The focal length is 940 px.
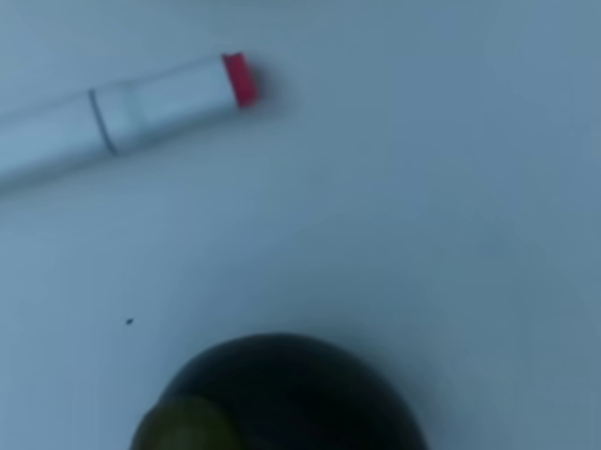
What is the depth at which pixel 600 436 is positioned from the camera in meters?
0.231

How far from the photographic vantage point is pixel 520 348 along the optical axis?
0.231 meters

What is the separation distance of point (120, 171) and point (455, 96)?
84mm

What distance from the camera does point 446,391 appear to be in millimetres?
230

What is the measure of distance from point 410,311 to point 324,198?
3.4 centimetres

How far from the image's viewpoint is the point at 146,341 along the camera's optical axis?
22.9 centimetres

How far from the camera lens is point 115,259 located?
0.229m

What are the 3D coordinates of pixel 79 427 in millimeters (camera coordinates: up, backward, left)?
(-49, -228, 54)

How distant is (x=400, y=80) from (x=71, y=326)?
100 mm

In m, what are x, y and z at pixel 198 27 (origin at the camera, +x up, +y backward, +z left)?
(0.048, -0.230, 0.025)

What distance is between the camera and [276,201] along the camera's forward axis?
0.754 feet

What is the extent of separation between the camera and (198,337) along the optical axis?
9.01 inches

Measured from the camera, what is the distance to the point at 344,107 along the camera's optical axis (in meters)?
0.231

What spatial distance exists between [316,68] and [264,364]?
0.258 ft

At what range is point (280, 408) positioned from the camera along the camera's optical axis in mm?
181

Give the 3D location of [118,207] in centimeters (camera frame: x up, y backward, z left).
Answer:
(0.4, -22.9, 4.4)

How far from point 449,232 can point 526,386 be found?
4.1 cm
